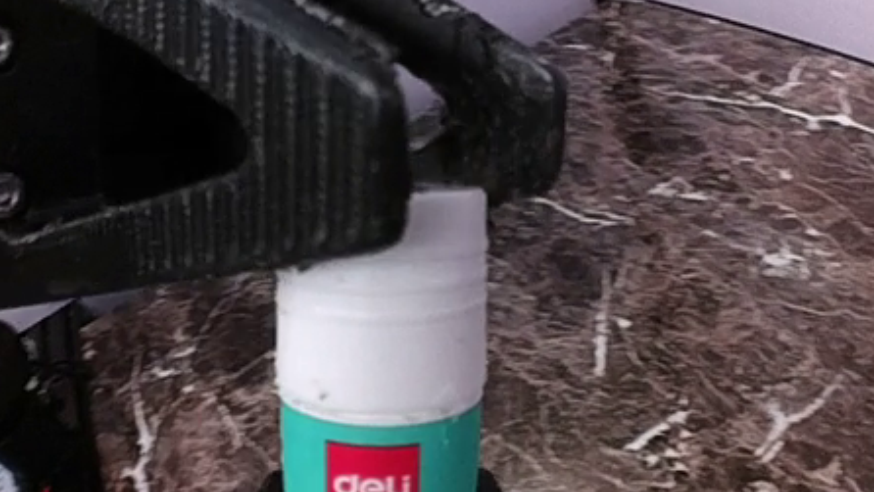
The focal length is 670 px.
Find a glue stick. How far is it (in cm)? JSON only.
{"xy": [379, 332], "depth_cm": 6.5}
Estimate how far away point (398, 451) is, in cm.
6.7
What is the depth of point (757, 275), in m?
0.374
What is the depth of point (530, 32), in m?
0.790
